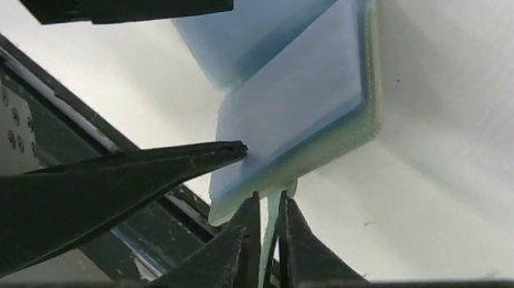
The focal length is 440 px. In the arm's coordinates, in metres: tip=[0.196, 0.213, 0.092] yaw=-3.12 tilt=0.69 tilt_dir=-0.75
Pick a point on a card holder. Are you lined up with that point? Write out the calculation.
Card holder: pixel (291, 55)
Spot straight below the gripper: (297, 183)
Offset right in the picture ≈ -0.024 m
Offset up in the picture ≈ 0.040 m
Picture right, in the arm's axes = (cos(yaw), sin(yaw)) = (cos(-3.12), sin(-3.12)) = (-1.000, -0.022)
Picture up, in the arm's axes = (-sin(yaw), cos(yaw)) = (0.022, -1.000)
Move = offset right · picture right + offset up · picture up = -0.024 · (-1.000, -0.022) + 0.040 · (0.022, -1.000) = (0.025, -0.039) m
New position = tip + move = (0.196, 0.213) + (0.025, -0.039) = (0.221, 0.174) m
Distance to move = √(0.025² + (-0.039)²) = 0.046 m
Lined up (within 0.02 m)? 0.046 ≥ 0.02, so no
